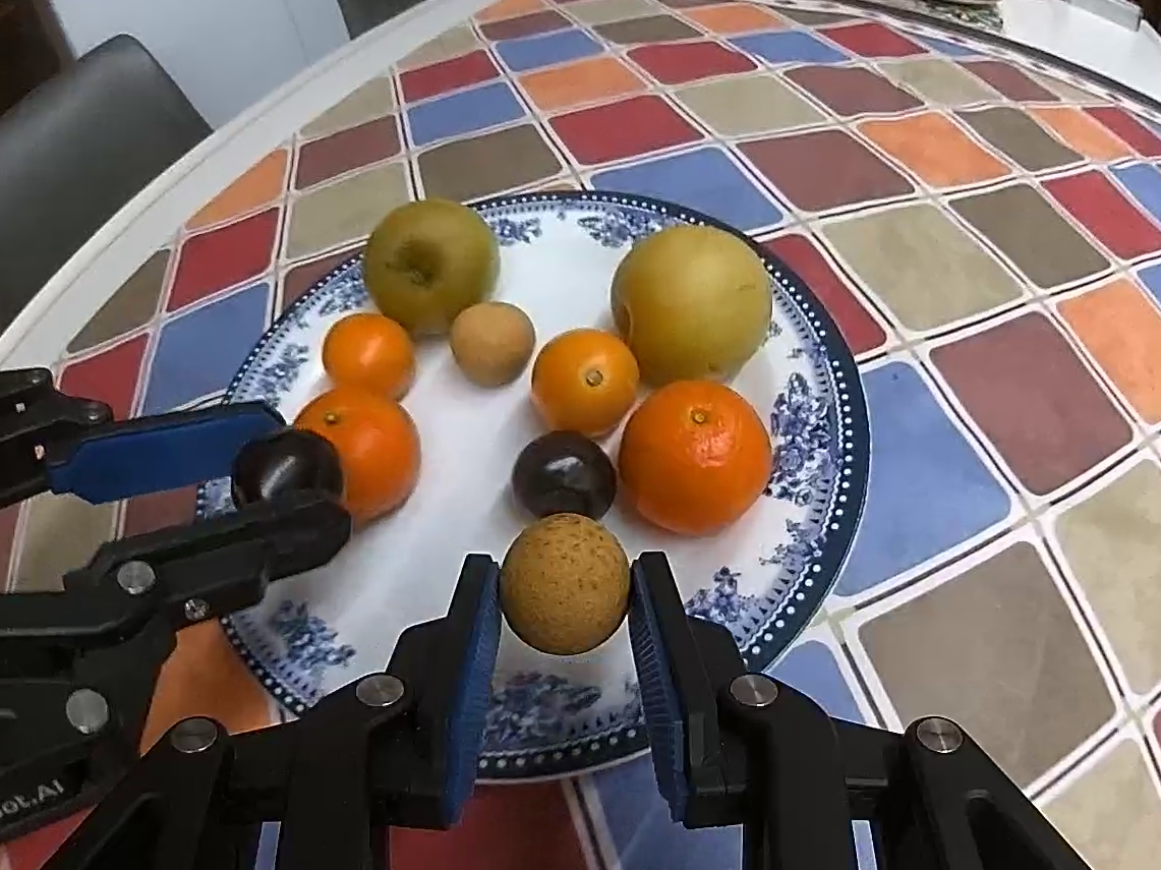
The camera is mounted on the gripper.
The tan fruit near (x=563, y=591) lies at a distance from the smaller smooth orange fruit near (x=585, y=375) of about 0.074 m.
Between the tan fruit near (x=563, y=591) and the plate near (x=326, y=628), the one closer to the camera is the tan fruit.
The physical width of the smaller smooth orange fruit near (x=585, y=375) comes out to 0.030 m.
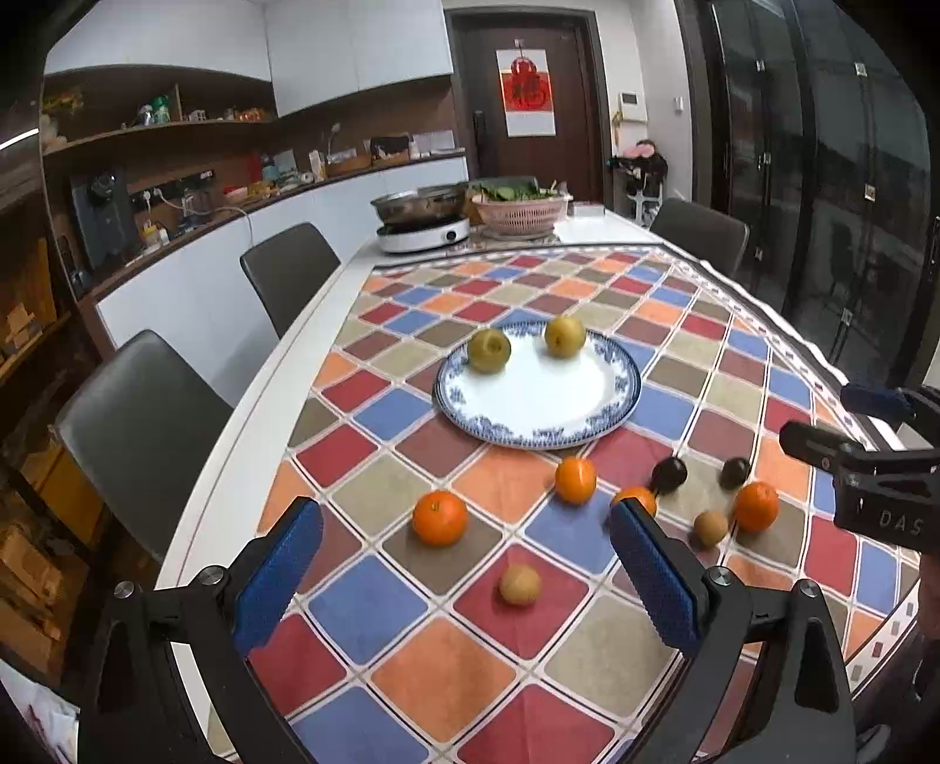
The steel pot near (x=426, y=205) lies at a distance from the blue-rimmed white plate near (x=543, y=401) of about 0.643 m.
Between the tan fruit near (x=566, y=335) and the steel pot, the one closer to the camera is the tan fruit.
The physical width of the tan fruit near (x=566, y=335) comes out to 0.048 m.
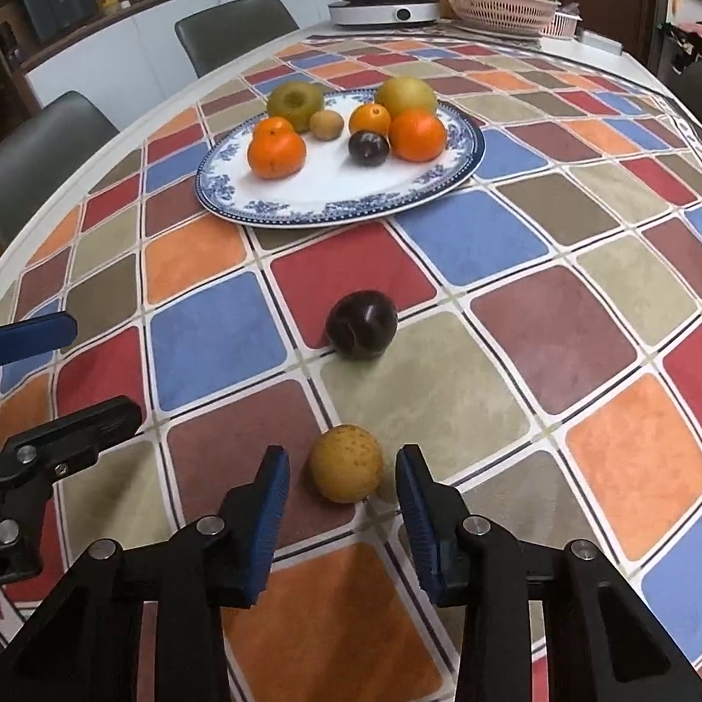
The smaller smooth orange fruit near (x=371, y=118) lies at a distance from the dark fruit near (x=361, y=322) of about 0.176 m.
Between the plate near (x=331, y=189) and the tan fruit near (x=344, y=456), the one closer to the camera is the tan fruit.
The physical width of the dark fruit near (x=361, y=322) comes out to 0.029 m.
